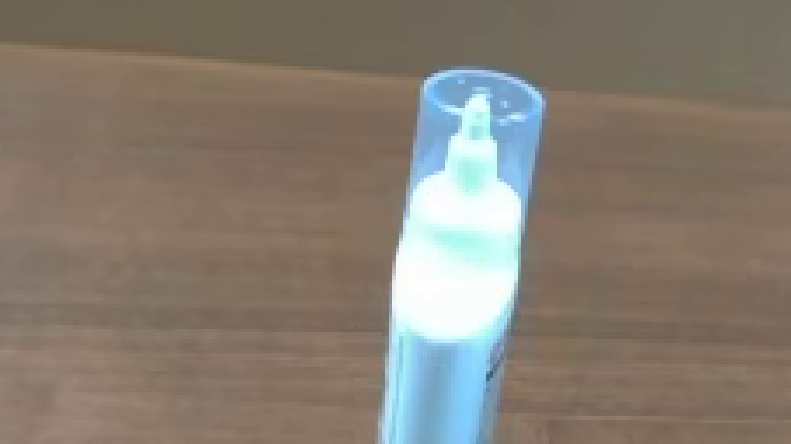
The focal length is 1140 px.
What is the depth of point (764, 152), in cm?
59.7
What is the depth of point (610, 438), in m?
0.384
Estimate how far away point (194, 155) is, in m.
0.530
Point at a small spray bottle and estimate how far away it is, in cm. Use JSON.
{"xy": [453, 253], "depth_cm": 27.2}
